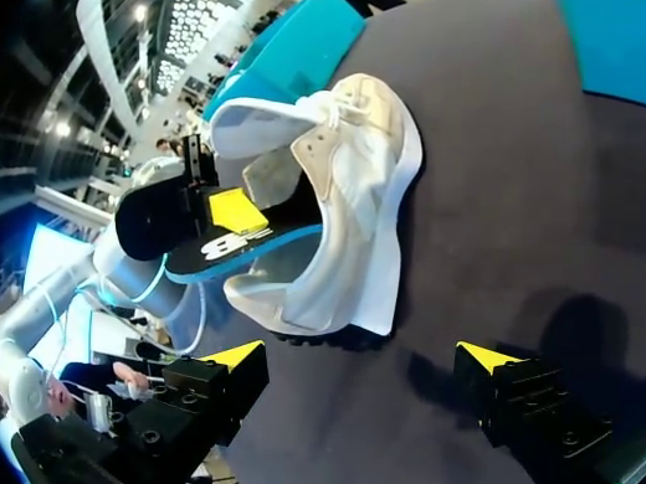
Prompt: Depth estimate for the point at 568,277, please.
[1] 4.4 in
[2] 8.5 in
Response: 1

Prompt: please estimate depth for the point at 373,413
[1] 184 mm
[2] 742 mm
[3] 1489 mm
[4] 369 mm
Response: 1

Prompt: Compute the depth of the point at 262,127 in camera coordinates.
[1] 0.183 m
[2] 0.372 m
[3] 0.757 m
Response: 1

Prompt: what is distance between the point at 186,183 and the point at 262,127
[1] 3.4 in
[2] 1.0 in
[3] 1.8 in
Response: 1

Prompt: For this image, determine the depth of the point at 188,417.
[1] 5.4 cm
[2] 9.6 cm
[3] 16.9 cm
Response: 1

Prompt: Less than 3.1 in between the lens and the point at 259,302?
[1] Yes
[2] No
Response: 2

